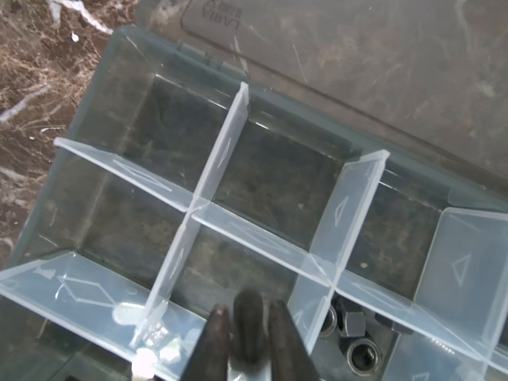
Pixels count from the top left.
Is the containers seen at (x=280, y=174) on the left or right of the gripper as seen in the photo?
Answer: right
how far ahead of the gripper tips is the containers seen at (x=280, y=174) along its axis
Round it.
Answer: 9 cm
